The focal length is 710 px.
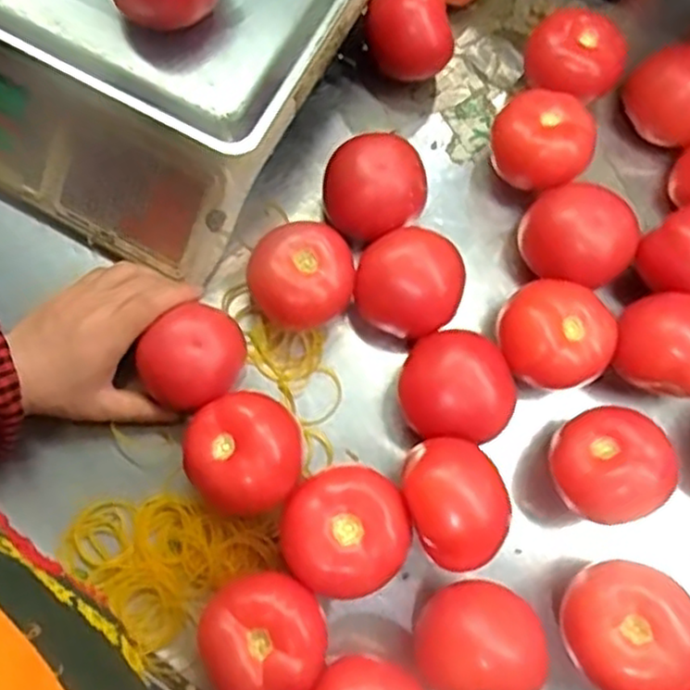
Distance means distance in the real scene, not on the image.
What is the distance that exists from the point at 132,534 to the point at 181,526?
33mm

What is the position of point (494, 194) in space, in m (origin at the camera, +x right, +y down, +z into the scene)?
(0.117, -0.122, 0.578)

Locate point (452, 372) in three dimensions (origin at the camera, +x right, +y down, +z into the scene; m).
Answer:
(0.068, 0.017, 0.478)

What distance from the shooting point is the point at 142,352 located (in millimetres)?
462

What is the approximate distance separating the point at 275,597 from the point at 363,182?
279 millimetres

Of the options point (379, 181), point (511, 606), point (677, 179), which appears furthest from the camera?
point (677, 179)

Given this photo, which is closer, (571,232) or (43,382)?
(43,382)

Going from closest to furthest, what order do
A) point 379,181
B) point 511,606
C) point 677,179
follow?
1. point 511,606
2. point 379,181
3. point 677,179

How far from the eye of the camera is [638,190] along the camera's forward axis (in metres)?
0.591

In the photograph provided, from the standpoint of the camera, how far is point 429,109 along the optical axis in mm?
582

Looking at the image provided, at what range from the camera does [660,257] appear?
1.701 ft

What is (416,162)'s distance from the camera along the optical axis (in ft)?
1.654

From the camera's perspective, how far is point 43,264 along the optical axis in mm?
519

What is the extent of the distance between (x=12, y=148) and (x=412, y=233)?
1.003ft

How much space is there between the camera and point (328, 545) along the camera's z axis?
17.28 inches

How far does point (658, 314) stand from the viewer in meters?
0.496

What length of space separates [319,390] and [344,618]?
0.499ft

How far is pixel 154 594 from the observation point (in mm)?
467

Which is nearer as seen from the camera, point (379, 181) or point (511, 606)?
point (511, 606)

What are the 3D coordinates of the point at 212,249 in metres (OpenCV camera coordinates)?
(-0.097, -0.070, 0.507)

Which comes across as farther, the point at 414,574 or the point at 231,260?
the point at 231,260

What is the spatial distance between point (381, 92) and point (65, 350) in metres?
0.331

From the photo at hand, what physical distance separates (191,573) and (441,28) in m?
0.430
